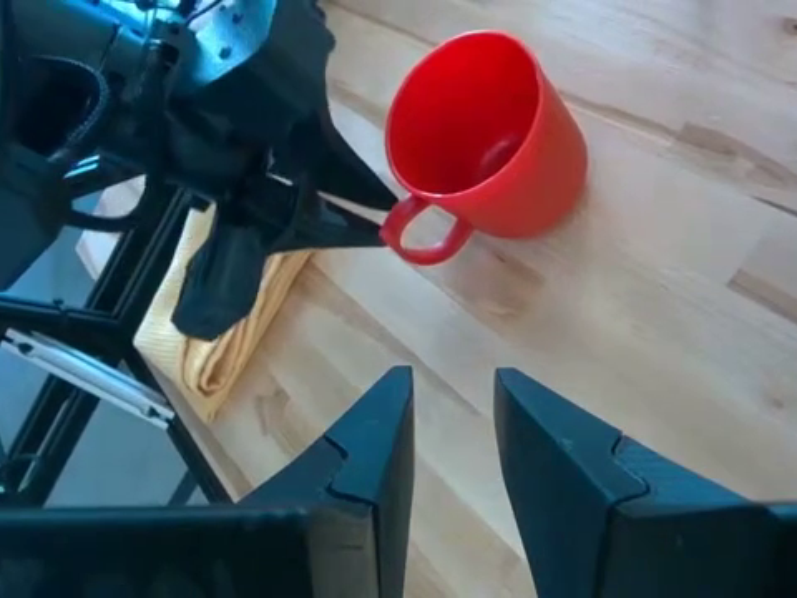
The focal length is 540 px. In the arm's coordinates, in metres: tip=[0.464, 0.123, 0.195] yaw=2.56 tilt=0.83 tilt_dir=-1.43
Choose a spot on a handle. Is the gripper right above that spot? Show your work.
Handle: at (427, 256)
Going straight down, the gripper lands at: (675, 412)
Gap right in the image ~ -0.125 m
Gap up in the image ~ 0.095 m
Image right, in the arm's axes = (cos(yaw), sin(yaw)) = (cos(2.56), sin(2.56)) = (-0.836, 0.549)
Image up, in the arm's axes = (-sin(yaw), cos(yaw)) = (-0.549, -0.836)
Move = gap right * image right + gap up * image up = -0.125 * (-0.836, 0.549) + 0.095 * (-0.549, -0.836) = (0.052, -0.148) m
New position = tip + move = (0.464, 0.123) + (0.052, -0.148) = (0.516, -0.025) m
Distance to move = sqrt(0.052**2 + (-0.148)**2) = 0.157 m
Lined up (within 0.02 m)? 0.157 >= 0.02, so no
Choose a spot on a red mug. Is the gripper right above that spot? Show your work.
Red mug: at (487, 150)
Going straight down, the gripper lands at: (675, 412)
Gap right in the image ~ -0.087 m
Gap up in the image ~ 0.158 m
Image right, in the arm's axes = (cos(yaw), sin(yaw)) = (cos(2.56), sin(2.56)) = (-0.836, 0.549)
Image up, in the arm's axes = (-sin(yaw), cos(yaw)) = (-0.549, -0.836)
Move = gap right * image right + gap up * image up = -0.087 * (-0.836, 0.549) + 0.158 * (-0.549, -0.836) = (-0.014, -0.180) m
New position = tip + move = (0.464, 0.123) + (-0.014, -0.180) = (0.450, -0.057) m
Distance to move = sqrt((-0.014)**2 + (-0.180)**2) = 0.181 m
Lined up (within 0.02 m)? 0.181 >= 0.02, so no
